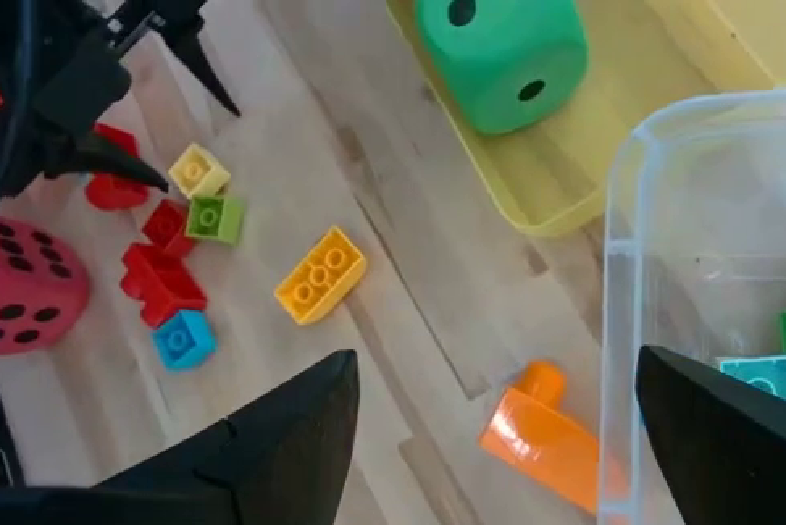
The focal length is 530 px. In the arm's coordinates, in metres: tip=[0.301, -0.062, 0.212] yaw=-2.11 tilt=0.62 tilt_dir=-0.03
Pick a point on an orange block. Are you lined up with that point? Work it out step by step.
Orange block: pixel (533, 436)
Where the gripper would land if lowered vertically: (598, 380)
Error right in the image: about -0.033 m
Error up in the image: about -0.030 m
Image right, in the arm's axes = (cos(yaw), sin(yaw)) = (cos(-2.11), sin(-2.11)) = (-0.513, -0.858)
Image up, in the arm's axes = (-sin(yaw), cos(yaw)) = (0.858, -0.513)
Move = error right * image right + error up * image up = -0.033 * (-0.513, -0.858) + (-0.030) * (0.858, -0.513) = (-0.009, 0.044) m
Target = tip + move = (0.301, -0.062) + (-0.009, 0.044) = (0.292, -0.018) m
Length of the move = sqrt((-0.009)^2 + 0.044^2) = 0.045 m
Lined up (within 0.02 m)? 0.045 >= 0.02, so no
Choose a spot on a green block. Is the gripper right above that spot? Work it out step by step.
Green block: pixel (507, 47)
Where the gripper would land if lowered vertically: (598, 380)
Error right in the image: about -0.032 m
Error up in the image: about 0.170 m
Image right, in the arm's axes = (cos(yaw), sin(yaw)) = (cos(-2.11), sin(-2.11)) = (-0.513, -0.858)
Image up, in the arm's axes = (-sin(yaw), cos(yaw)) = (0.858, -0.513)
Move = error right * image right + error up * image up = -0.032 * (-0.513, -0.858) + 0.170 * (0.858, -0.513) = (0.162, -0.060) m
Target = tip + move = (0.301, -0.062) + (0.162, -0.060) = (0.463, -0.122) m
Length of the move = sqrt(0.162^2 + (-0.060)^2) = 0.173 m
Lined up (within 0.02 m)? 0.173 >= 0.02, so no
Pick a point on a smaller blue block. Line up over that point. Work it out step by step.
Smaller blue block: pixel (184, 340)
Where the gripper would land if lowered vertically: (598, 380)
Error right in the image: about -0.283 m
Error up in the image: about 0.027 m
Image right, in the arm's axes = (cos(yaw), sin(yaw)) = (cos(-2.11), sin(-2.11)) = (-0.513, -0.858)
Image up, in the arm's axes = (-sin(yaw), cos(yaw)) = (0.858, -0.513)
Move = error right * image right + error up * image up = -0.283 * (-0.513, -0.858) + 0.027 * (0.858, -0.513) = (0.168, 0.229) m
Target = tip + move = (0.301, -0.062) + (0.168, 0.229) = (0.469, 0.167) m
Length of the move = sqrt(0.168^2 + 0.229^2) = 0.284 m
Lined up to begin with (within 0.02 m)? 0.284 >= 0.02, so no
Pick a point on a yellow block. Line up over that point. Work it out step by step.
Yellow block: pixel (328, 272)
Where the gripper would land if lowered vertically: (598, 380)
Error right in the image: about -0.171 m
Error up in the image: about 0.071 m
Image right, in the arm's axes = (cos(yaw), sin(yaw)) = (cos(-2.11), sin(-2.11)) = (-0.513, -0.858)
Image up, in the arm's axes = (-sin(yaw), cos(yaw)) = (0.858, -0.513)
Move = error right * image right + error up * image up = -0.171 * (-0.513, -0.858) + 0.071 * (0.858, -0.513) = (0.149, 0.110) m
Target = tip + move = (0.301, -0.062) + (0.149, 0.110) = (0.450, 0.048) m
Length of the move = sqrt(0.149^2 + 0.110^2) = 0.185 m
Lined up to begin with (within 0.02 m)? 0.185 >= 0.02, so no
